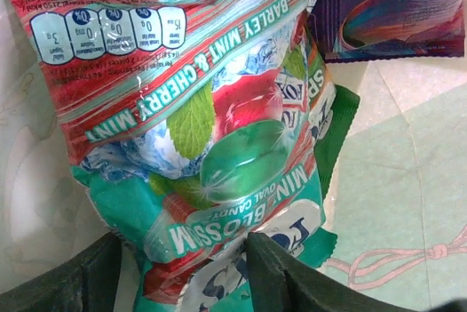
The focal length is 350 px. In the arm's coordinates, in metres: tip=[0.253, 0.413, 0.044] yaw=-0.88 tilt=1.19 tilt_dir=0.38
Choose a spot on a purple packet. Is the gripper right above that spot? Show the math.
Purple packet: at (362, 20)
Spot straight below the gripper: (183, 238)
Error right in the image ≈ 0.076 m
Error up in the image ≈ 0.112 m
Image right, in the arm's axes = (cos(yaw), sin(yaw)) = (cos(-0.88), sin(-0.88)) = (0.637, -0.771)
Image up, in the arm's axes = (-sin(yaw), cos(yaw)) = (0.771, 0.637)
Move = error right × image right + error up × image up = 0.076 × (0.637, -0.771) + 0.112 × (0.771, 0.637) = (0.135, 0.013) m
Goal = tip + move = (0.253, 0.413) + (0.135, 0.013) = (0.388, 0.426) m
Length of the move = √(0.135² + 0.013²) = 0.136 m
Lined up (within 0.02 m)? 0.136 ≥ 0.02, so no
